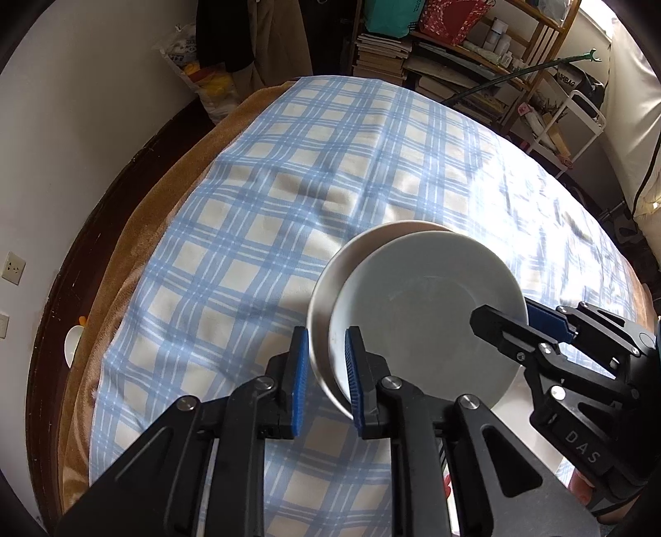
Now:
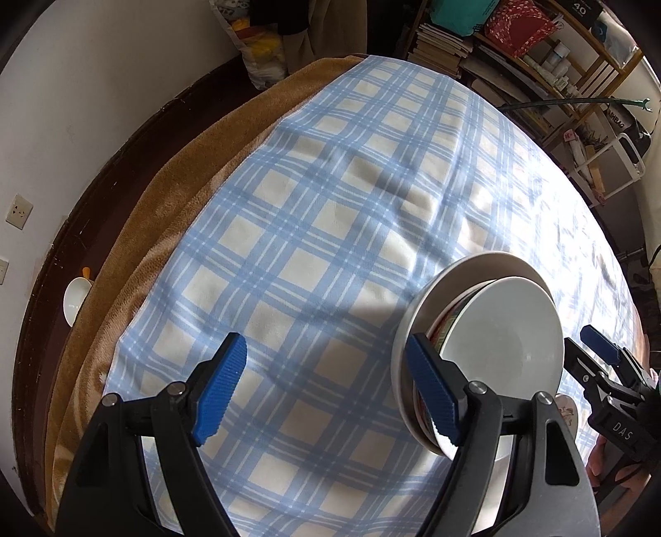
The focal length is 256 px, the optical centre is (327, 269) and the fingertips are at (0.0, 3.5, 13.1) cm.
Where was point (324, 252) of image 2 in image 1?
[256, 258]
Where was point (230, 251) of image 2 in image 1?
[181, 270]
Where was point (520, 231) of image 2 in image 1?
[455, 204]
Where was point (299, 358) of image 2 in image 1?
[241, 352]
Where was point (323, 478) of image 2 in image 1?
[282, 467]
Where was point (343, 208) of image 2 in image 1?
[271, 219]
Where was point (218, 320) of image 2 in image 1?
[175, 328]
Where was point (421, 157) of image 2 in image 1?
[339, 159]
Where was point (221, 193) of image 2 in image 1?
[173, 225]
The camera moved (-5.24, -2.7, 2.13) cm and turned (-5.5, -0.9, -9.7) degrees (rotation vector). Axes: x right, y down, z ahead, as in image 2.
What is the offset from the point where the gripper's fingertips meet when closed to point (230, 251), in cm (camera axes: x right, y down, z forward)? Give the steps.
Match in image 1: (181, 270)
Lens distortion: too large to triangulate
Estimated depth ≈ 18.9 cm
Right of the camera ≈ -7.5 cm
Down from the camera ≈ -1.4 cm
From the fingertips = (right, down, depth) − fingertips = (-7.5, -1.4, 18.9) − (0.0, 3.5, 13.1) = (-7.5, -4.9, 5.8) cm
Between the fingers? no
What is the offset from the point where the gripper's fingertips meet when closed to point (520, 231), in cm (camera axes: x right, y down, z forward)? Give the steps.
Match in image 1: (455, 204)
Lens distortion: too large to triangulate
Estimated depth ≈ 21.3 cm
Right of the camera ≈ 20.7 cm
Down from the camera ≈ -4.1 cm
From the fingertips = (right, down, depth) − fingertips = (20.7, -4.1, 21.3) − (0.0, 3.5, 13.1) = (20.7, -7.6, 8.2) cm
Between the fingers? no
